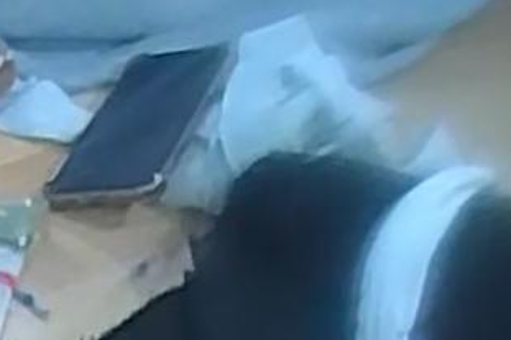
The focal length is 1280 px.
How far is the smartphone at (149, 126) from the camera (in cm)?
73.8
